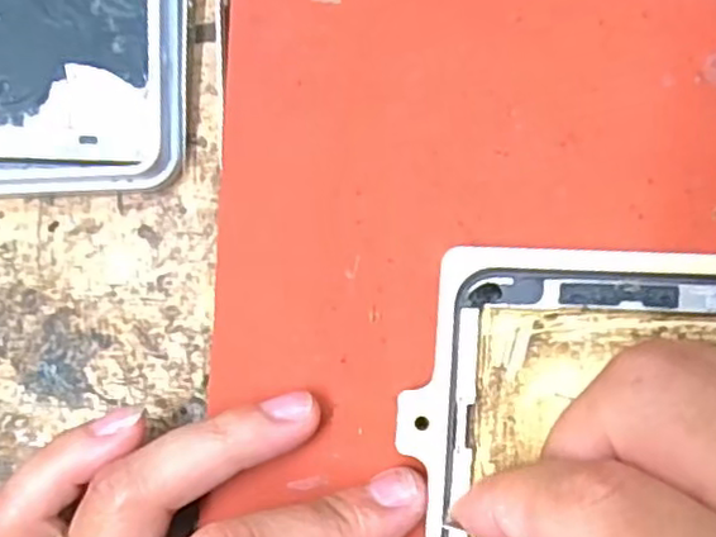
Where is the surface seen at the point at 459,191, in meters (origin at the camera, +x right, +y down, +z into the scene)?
(0.025, -0.018, 0.201)

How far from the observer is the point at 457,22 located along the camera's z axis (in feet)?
0.677

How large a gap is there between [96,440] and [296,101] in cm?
9.8

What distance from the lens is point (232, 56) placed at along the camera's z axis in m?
0.210

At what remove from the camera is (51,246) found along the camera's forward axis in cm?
21.4

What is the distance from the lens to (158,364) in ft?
0.682

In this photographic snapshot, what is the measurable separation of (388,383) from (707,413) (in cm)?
8.0

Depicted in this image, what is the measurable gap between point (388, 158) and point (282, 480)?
3.38 inches

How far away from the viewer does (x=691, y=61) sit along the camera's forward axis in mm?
200

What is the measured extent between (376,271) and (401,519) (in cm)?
6.2

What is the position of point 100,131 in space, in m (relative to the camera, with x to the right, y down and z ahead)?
(-0.068, -0.035, 0.208)

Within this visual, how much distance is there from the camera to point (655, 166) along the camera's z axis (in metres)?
0.198

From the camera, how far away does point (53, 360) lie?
8.27 inches

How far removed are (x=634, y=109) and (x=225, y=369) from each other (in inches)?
4.69

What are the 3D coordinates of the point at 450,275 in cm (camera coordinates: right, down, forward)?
(2.2, 0.3, 19.0)

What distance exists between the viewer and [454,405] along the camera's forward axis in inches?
7.39

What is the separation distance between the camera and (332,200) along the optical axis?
20.3 cm

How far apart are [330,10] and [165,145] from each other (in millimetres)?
54
